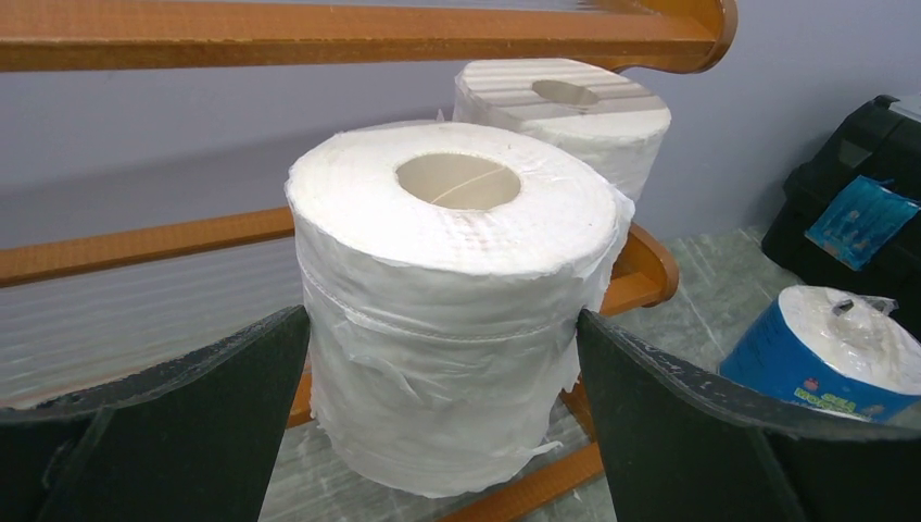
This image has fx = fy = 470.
> How distant is the plain white roll @ <462, 225> from the gripper fingertips? (Unit: centimeters)
3.9 cm from the fingertips.
